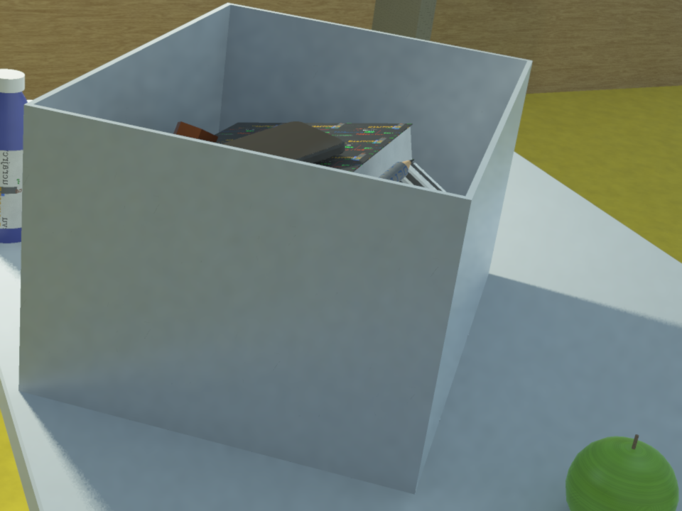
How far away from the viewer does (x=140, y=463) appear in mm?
772

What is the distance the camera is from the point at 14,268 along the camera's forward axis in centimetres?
101.1

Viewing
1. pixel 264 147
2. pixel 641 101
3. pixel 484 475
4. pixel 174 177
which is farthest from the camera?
pixel 641 101

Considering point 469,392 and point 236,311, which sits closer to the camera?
point 236,311

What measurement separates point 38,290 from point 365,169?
26.3cm

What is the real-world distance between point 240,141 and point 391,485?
29.3 cm

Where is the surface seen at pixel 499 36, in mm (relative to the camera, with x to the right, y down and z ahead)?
(667, -920, 4750)

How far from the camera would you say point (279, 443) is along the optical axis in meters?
0.79

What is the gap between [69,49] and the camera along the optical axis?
376.6 cm

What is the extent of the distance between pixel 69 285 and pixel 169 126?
261mm

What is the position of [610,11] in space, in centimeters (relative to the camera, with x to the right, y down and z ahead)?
(120.0, -108.6, 503.6)

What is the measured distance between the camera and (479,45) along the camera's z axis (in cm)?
471.3

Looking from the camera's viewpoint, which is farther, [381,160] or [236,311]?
[381,160]

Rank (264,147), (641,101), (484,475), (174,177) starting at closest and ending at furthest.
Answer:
(174,177)
(484,475)
(264,147)
(641,101)

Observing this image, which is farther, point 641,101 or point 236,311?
point 641,101

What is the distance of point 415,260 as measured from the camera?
0.71 m

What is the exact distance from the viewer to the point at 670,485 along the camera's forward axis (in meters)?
0.73

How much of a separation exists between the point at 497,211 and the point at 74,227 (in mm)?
422

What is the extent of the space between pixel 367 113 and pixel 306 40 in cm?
9.2

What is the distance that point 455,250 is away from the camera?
706 millimetres

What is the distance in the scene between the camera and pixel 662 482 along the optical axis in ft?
2.39

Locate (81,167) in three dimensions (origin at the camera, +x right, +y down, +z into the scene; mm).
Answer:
(-172, -58, 750)

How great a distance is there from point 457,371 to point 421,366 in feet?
0.69
